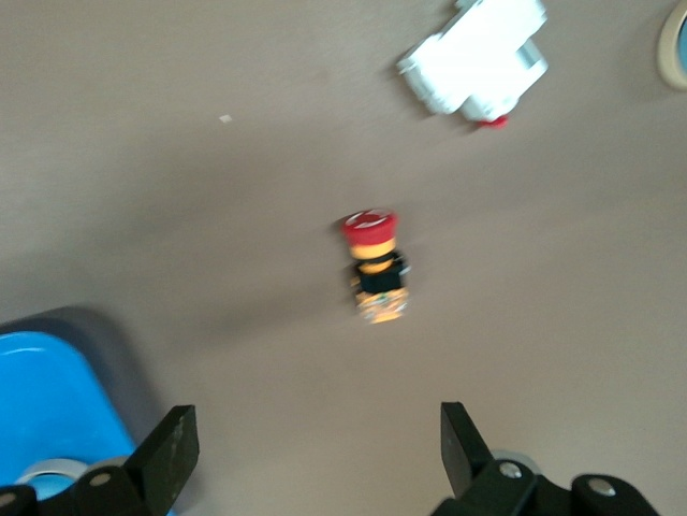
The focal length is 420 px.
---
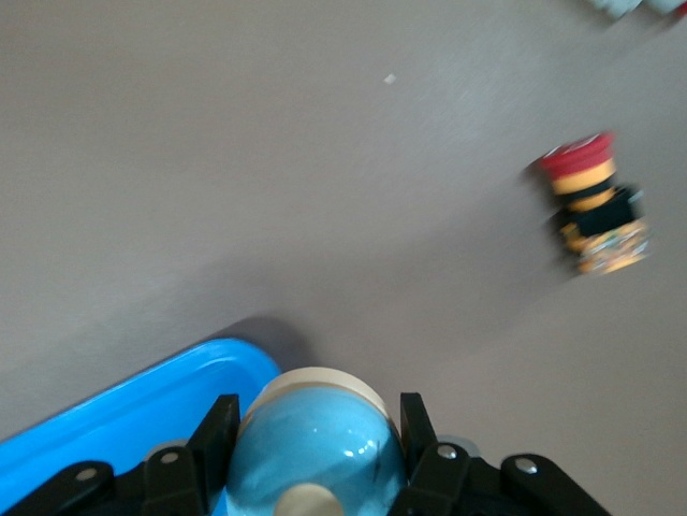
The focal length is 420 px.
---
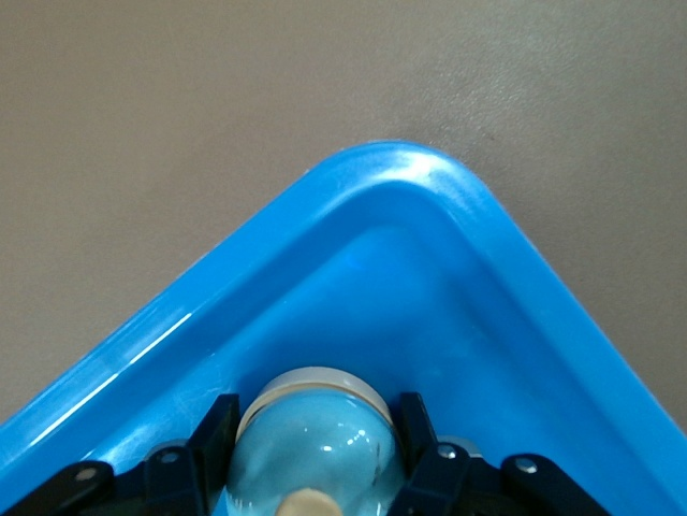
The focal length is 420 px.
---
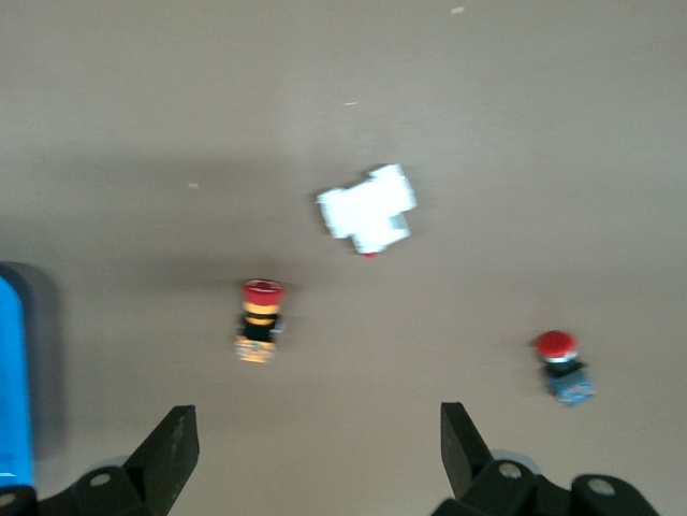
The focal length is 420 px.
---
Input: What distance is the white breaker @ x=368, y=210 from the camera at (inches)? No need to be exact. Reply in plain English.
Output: Approximately 15 in.
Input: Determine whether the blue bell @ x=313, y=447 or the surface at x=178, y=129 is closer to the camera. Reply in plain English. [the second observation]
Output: The nearer one is the blue bell @ x=313, y=447.
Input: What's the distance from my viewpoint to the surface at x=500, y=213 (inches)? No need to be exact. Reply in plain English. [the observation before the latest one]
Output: The depth is 5 in.
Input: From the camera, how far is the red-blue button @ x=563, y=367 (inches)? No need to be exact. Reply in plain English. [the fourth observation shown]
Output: 17 in, roughly.
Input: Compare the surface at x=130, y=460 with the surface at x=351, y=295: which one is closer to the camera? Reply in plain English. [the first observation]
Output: The surface at x=130, y=460, it seems.
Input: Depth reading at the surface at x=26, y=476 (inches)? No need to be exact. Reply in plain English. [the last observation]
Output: 16 in, roughly.
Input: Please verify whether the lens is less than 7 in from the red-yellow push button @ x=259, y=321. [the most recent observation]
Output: No.
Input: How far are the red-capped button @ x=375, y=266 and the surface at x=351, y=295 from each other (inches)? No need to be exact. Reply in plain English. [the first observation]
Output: They're about 2 in apart.
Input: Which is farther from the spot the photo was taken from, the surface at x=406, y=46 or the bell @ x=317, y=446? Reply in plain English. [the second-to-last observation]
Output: Probably the surface at x=406, y=46.
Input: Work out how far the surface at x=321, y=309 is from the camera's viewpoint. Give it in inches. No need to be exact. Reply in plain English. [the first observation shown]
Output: Its depth is about 13 in.
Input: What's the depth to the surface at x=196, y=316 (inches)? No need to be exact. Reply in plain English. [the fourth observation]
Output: The depth is 17 in.
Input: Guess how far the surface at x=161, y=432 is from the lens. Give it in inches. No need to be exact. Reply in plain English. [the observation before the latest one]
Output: Approximately 6 in.
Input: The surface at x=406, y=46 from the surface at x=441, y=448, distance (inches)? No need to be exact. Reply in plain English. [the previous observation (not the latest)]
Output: I'd say 5 in.
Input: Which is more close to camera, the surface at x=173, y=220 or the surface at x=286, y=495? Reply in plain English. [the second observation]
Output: Closer: the surface at x=286, y=495
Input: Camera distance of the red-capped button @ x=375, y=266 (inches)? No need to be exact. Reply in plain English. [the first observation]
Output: 12 in.
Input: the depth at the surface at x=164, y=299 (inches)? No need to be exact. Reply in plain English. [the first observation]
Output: About 12 in.
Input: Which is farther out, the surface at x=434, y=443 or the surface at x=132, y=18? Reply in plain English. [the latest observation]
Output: The surface at x=434, y=443 is more distant.
